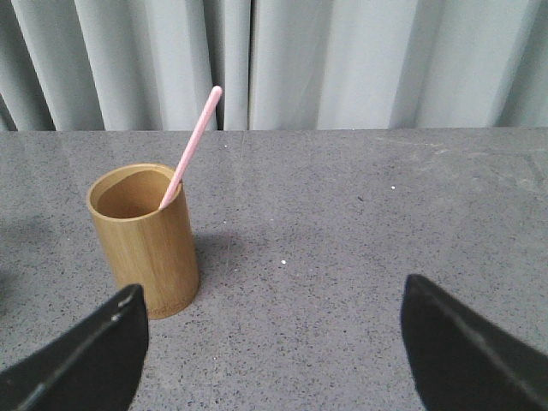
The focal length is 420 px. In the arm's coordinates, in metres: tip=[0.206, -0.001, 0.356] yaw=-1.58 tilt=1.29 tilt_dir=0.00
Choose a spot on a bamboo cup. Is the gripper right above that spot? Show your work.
Bamboo cup: at (147, 243)
Where the gripper would land: below the picture
Error right in the picture ≈ -0.114 m
Error up in the picture ≈ 0.181 m
Picture right, in the arm's axes = (cos(yaw), sin(yaw)) = (cos(-1.58), sin(-1.58)) = (-0.009, -1.000)
Picture up, in the arm's axes = (-sin(yaw), cos(yaw)) = (1.000, -0.009)
Move = error right × picture right + error up × picture up = -0.114 × (-0.009, -1.000) + 0.181 × (1.000, -0.009) = (0.182, 0.112) m
Target = tip + move = (0.206, -0.001) + (0.182, 0.112) = (0.388, 0.111) m
Distance to move = √(0.182² + 0.112²) = 0.214 m
Lined up (within 0.02 m)? 0.214 ≥ 0.02, so no
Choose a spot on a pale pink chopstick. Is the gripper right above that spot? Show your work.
Pale pink chopstick: at (216, 93)
Where the gripper would land: below the picture
Error right in the picture ≈ -0.047 m
Error up in the picture ≈ 0.235 m
Picture right, in the arm's axes = (cos(yaw), sin(yaw)) = (cos(-1.58), sin(-1.58)) = (-0.009, -1.000)
Picture up, in the arm's axes = (-sin(yaw), cos(yaw)) = (1.000, -0.009)
Move = error right × picture right + error up × picture up = -0.047 × (-0.009, -1.000) + 0.235 × (1.000, -0.009) = (0.235, 0.045) m
Target = tip + move = (0.206, -0.001) + (0.235, 0.045) = (0.441, 0.044) m
Distance to move = √(0.235² + 0.045²) = 0.239 m
Lined up (within 0.02 m)? 0.239 ≥ 0.02, so no
